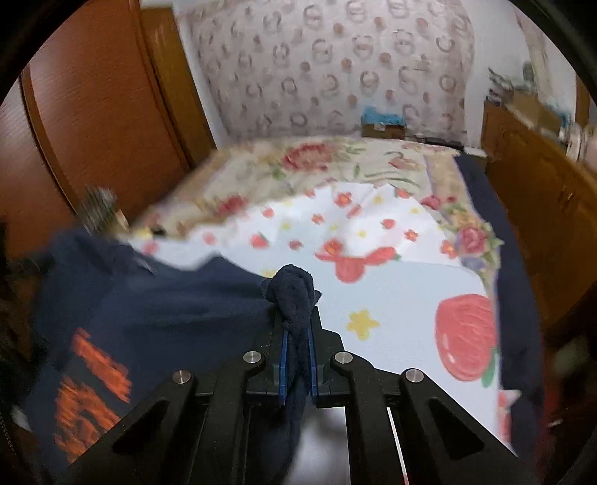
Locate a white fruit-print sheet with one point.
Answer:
(392,269)

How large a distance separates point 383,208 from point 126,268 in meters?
0.490

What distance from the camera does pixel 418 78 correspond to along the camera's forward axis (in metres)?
1.116

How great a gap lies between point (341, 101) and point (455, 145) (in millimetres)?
931

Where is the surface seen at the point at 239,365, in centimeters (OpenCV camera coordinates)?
(-2.0, 3.8, 7.1)

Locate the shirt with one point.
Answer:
(149, 310)

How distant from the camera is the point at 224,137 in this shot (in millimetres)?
1927

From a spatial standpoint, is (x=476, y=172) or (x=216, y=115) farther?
(x=216, y=115)

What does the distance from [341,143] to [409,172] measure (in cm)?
41.5

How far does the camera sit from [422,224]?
0.444 meters

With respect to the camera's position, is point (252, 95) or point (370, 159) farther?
point (252, 95)

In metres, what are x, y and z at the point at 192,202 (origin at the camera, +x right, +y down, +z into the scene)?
(-0.406, -0.199, 0.801)

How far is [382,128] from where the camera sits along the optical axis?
1.309 m

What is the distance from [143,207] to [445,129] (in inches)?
79.57

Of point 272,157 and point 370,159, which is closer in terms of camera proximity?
point 370,159

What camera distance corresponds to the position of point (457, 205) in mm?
555

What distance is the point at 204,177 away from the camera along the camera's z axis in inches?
37.48

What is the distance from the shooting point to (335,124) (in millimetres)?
1600

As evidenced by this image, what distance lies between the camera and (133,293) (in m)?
0.165
